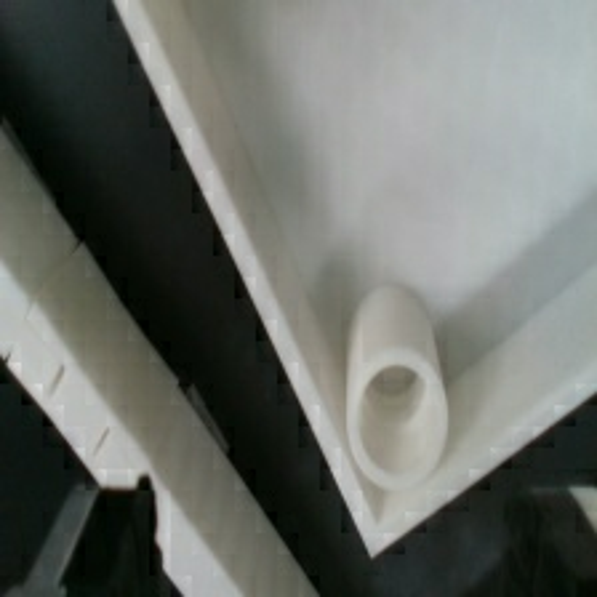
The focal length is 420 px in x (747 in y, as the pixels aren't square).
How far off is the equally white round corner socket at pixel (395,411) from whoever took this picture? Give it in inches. 6.4 in.
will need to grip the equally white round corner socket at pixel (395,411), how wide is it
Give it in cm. 3.1 cm.
